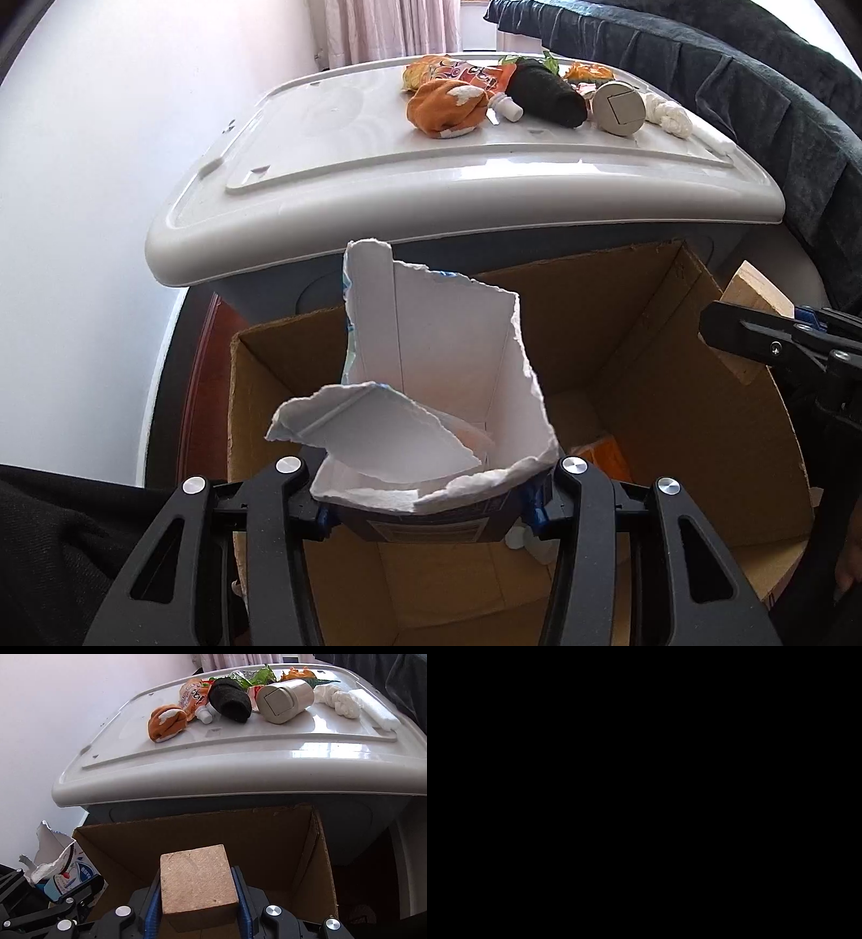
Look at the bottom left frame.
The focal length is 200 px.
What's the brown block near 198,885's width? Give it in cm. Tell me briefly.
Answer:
Just about 3.5 centimetres.
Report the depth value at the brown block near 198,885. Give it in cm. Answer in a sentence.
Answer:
The camera is 9.2 centimetres from the brown block near 198,885.
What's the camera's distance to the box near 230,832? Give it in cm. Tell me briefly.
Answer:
About 24.7 centimetres from the camera.
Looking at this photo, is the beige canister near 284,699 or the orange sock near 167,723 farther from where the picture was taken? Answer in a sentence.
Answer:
The orange sock is the farther one.
